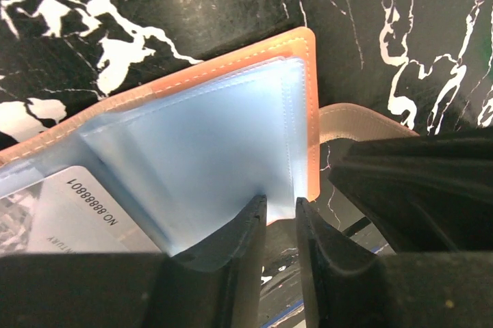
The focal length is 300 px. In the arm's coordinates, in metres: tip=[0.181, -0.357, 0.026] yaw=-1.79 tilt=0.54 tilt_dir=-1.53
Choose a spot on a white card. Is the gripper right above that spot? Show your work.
White card: pixel (61, 216)
Going straight down, the gripper lands at: (276, 198)
Offset right in the image ≈ -0.079 m
Offset up in the image ≈ 0.040 m, ignoring height (the point only appears below the landing spot because of the viewpoint)
Image right, in the arm's axes = (cos(yaw), sin(yaw)) = (cos(-1.79), sin(-1.79)) = (-0.217, -0.976)
Image up, in the arm's axes = (-sin(yaw), cos(yaw)) = (0.976, -0.217)
Move = offset right · image right + offset up · image up = -0.079 · (-0.217, -0.976) + 0.040 · (0.976, -0.217) = (0.056, 0.068) m
New position = tip + move = (0.181, -0.357) + (0.056, 0.068) = (0.237, -0.289) m
Length of the move = √(0.056² + 0.068²) = 0.088 m
Lined up (within 0.02 m)? 0.088 ≥ 0.02, so no
